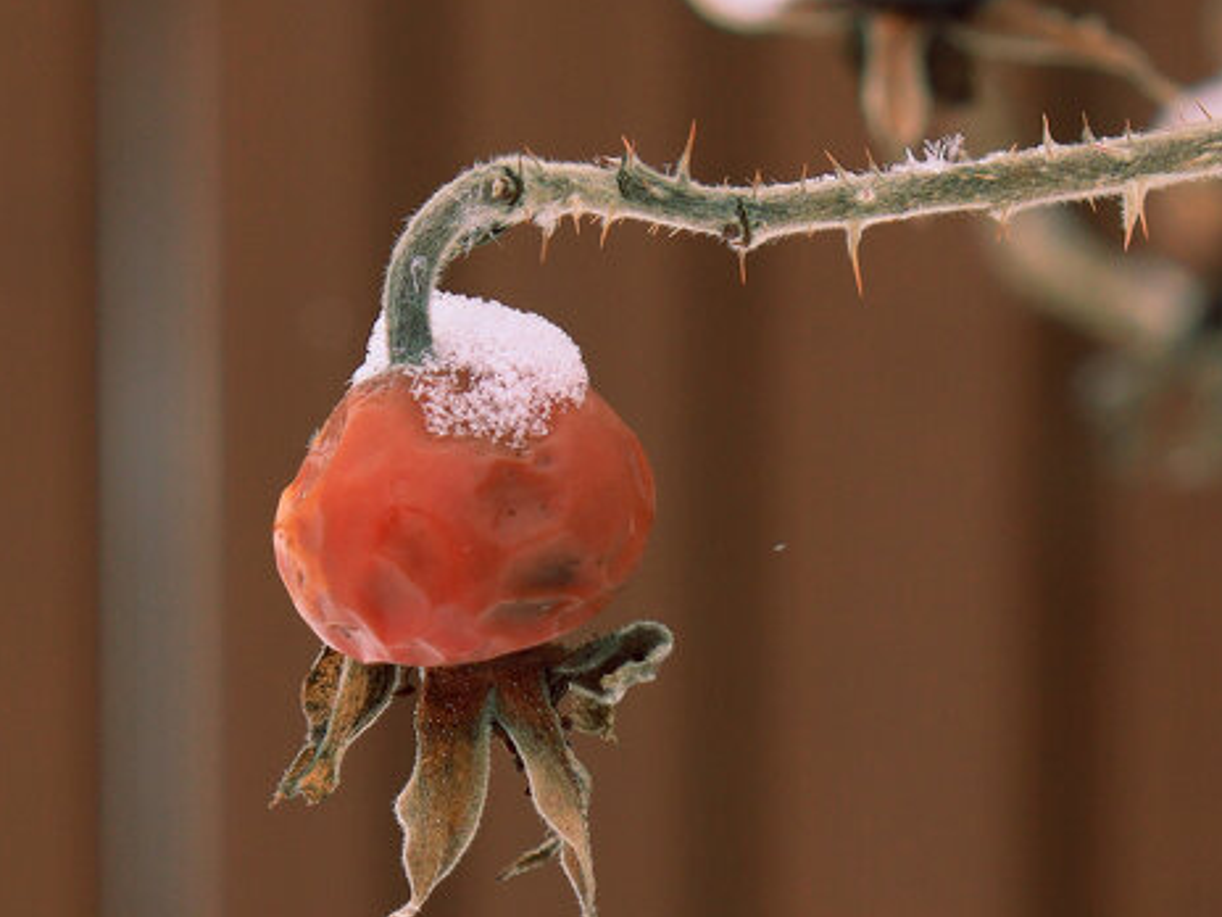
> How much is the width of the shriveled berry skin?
0.020 metres
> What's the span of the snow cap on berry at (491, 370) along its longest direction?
0.012 metres
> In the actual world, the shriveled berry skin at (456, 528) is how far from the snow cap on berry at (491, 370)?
0.010 metres
